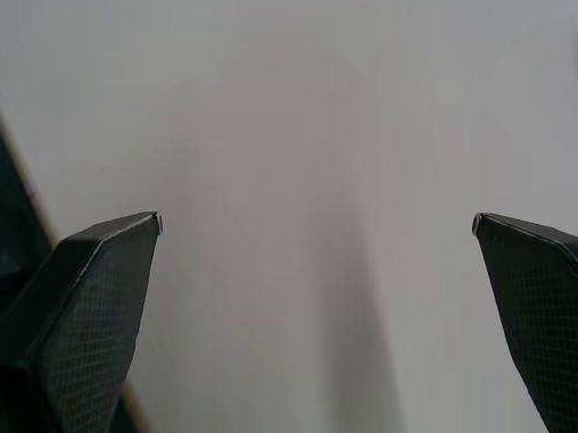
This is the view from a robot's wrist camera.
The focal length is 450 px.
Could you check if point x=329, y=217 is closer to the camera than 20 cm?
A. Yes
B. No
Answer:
A
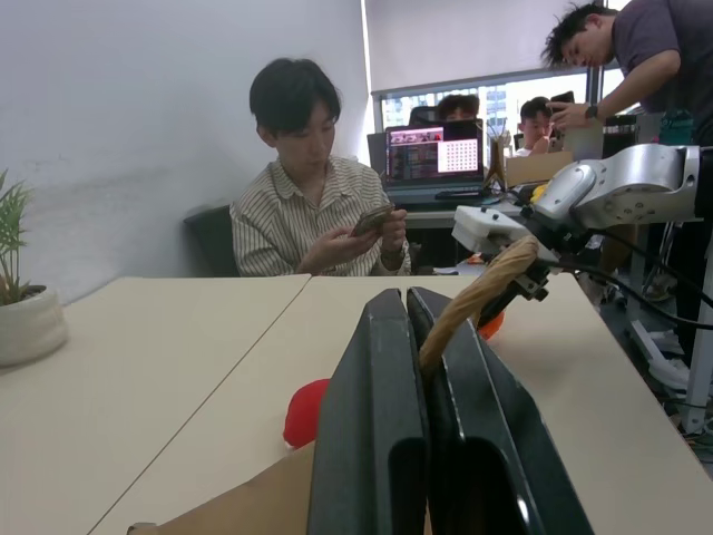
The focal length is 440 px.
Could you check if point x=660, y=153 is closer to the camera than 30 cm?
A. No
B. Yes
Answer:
A
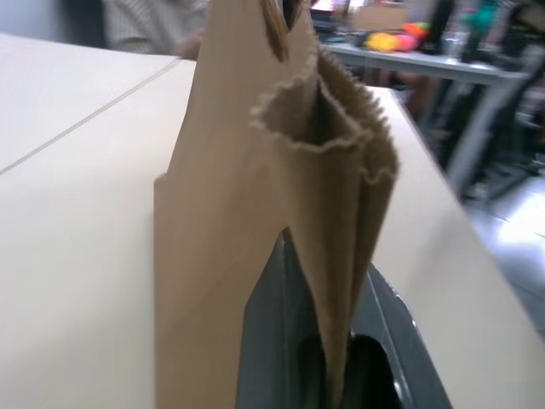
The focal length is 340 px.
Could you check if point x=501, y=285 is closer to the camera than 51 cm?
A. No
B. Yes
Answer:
B
